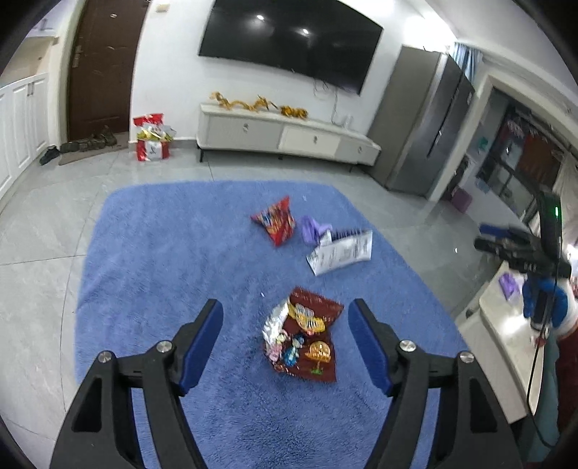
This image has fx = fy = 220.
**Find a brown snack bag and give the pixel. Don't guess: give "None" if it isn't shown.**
(303, 341)

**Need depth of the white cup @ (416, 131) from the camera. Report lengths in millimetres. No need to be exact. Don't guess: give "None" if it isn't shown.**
None

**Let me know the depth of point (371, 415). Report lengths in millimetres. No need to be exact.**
approx. 181 mm

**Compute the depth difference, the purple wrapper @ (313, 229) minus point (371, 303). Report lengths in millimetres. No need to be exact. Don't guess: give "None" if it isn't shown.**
approx. 93 mm

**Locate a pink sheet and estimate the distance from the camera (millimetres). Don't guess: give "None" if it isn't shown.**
None

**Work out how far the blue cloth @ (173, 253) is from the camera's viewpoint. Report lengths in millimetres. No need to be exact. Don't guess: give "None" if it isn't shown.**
approx. 282 mm

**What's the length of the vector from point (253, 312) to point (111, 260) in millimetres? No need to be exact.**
approx. 212 mm

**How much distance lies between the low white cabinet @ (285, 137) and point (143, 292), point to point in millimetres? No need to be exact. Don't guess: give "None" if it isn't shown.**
approx. 1730 mm

